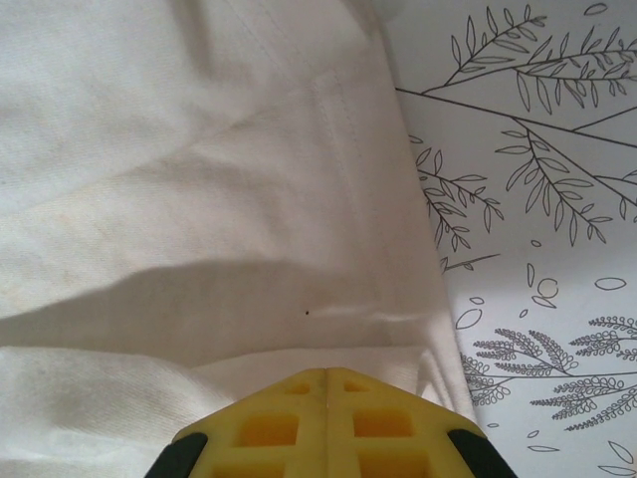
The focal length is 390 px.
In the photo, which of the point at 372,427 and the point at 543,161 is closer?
the point at 372,427

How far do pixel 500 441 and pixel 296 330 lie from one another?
0.244 ft

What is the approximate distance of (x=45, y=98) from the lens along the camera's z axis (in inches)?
3.92

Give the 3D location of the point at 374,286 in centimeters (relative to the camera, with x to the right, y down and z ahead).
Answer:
(1.6, 1.4, 11.4)

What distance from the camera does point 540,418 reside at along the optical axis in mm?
119

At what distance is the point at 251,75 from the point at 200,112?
1.6 centimetres

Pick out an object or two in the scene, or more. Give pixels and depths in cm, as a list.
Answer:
- cream cloth [199, 199]: 11.4 cm

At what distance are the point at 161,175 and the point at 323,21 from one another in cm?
6.2

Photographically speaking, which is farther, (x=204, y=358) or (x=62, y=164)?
(x=204, y=358)

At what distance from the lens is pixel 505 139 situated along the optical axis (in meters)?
0.102

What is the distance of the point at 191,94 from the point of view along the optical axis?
0.322ft

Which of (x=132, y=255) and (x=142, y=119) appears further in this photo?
(x=132, y=255)

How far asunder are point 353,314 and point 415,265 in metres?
0.023

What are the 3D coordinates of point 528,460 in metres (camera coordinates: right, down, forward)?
(0.066, 0.071, 0.123)

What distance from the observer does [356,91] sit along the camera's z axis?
0.332 feet

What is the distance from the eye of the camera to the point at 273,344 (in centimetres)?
12.1

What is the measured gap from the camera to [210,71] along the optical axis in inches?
3.83

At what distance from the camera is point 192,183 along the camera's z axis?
0.372 ft
